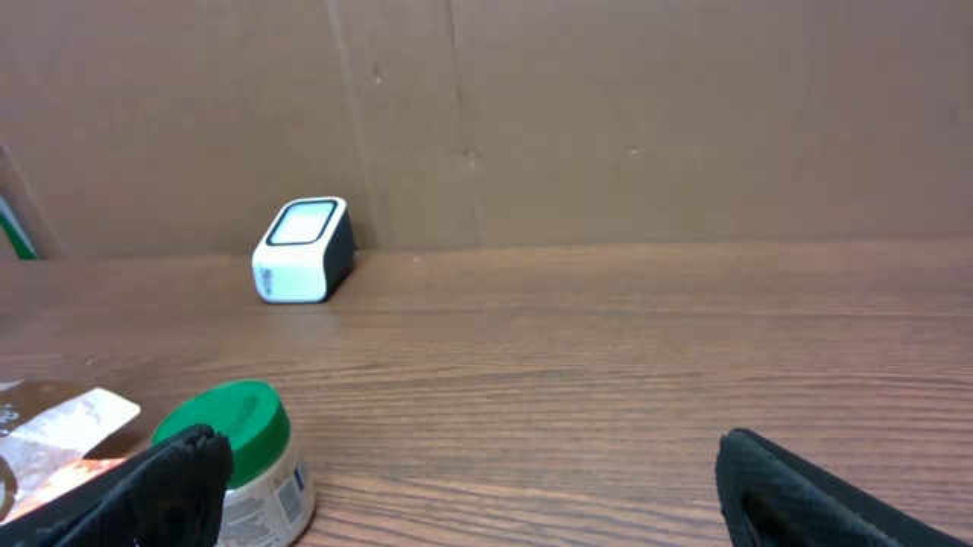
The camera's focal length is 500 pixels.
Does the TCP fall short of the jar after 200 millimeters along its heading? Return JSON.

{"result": false}

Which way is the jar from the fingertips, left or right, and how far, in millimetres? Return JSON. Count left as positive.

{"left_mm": 115}

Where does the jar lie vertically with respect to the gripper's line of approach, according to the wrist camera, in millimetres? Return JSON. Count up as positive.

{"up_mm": -151}

